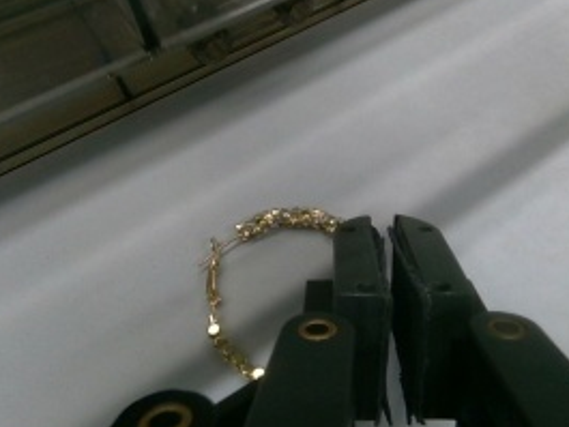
Input: Work out how far the surface at (89, 65) is from the camera's viewpoint. Measure in millimetres. Roughly is fine.
Output: ~118 millimetres.
Input: How much distance separates the camera from the surface at (258, 50)? Measure in millimetres. Roughly is fine.
Output: ~144 millimetres.
Input: Estimate how far the surface at (258, 50) lies from the surface at (220, 269) in the physical scene. Measure in millimetres. Roughly is fine.
Output: ~69 millimetres.
Input: Tell me the distance from the viewpoint to the surface at (353, 275). Measure in millimetres. Roughly is fine.
Output: ~80 millimetres.
Input: What's the camera depth reading for the surface at (91, 11)? Measure in millimetres. Roughly is fine.
Output: ~109 millimetres.
Input: What's the 3D distance the surface at (84, 387) to the surface at (91, 11)? Measure in millimetres. Roughly is fine.
Output: ~83 millimetres.
Input: Compute the depth of the surface at (220, 269) in camera coordinates. Measure in millimetres. Roughly is fine.
Output: ~116 millimetres.
